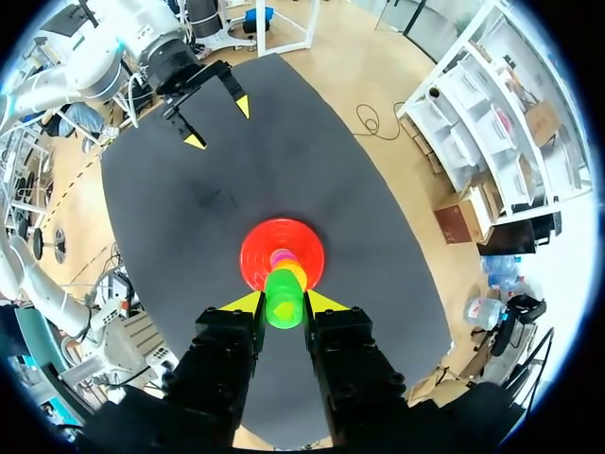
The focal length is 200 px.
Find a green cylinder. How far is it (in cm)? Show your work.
Location: (285, 297)
Edges: (266, 299), (304, 298)
Apparent span = sqrt((304 - 266)^2 + (299 - 298)^2) = 38 px
Physical span: about 2.2 cm
Depth = focal length * physical span / apparent span = 200 * 2.2 / 38 = 11.6 cm
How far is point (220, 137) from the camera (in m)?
0.431
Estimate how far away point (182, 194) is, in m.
0.409
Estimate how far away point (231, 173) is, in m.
0.422
